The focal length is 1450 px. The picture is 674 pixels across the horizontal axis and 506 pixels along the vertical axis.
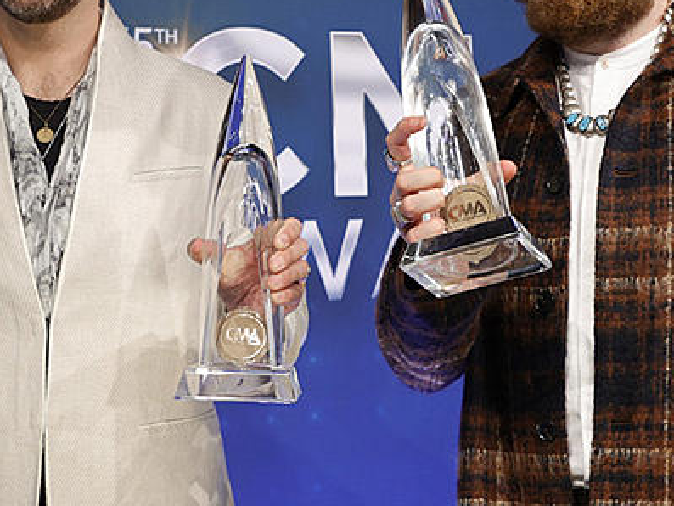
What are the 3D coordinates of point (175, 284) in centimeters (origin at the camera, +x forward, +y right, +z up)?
(196, -22, -4)

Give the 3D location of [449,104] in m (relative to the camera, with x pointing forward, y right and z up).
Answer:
(1.74, 0.13, 0.18)

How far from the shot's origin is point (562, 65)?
1940 millimetres

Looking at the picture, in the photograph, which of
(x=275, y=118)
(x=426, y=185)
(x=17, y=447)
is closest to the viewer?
(x=426, y=185)

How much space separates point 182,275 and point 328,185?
1.27m

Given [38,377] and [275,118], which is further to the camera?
[275,118]

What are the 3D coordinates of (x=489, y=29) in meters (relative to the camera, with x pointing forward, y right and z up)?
(3.41, 0.36, 0.53)

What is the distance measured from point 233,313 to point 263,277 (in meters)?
0.06

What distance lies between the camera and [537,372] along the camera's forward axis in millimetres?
1809

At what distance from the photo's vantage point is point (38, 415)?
1892 mm

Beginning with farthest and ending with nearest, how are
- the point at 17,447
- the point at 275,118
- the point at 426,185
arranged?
1. the point at 275,118
2. the point at 17,447
3. the point at 426,185

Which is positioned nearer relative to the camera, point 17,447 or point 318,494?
point 17,447

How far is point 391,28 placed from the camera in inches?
130

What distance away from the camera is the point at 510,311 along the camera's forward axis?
1.84 m

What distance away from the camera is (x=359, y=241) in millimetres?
3250

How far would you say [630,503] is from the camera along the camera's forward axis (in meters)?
1.72

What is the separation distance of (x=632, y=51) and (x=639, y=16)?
2.3 inches

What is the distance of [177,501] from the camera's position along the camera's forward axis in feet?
6.41

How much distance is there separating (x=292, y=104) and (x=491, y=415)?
57.0 inches

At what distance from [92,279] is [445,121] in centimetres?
52

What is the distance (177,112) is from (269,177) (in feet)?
0.78

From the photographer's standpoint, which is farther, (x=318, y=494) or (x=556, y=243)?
(x=318, y=494)

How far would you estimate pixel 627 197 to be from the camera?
1.77 meters
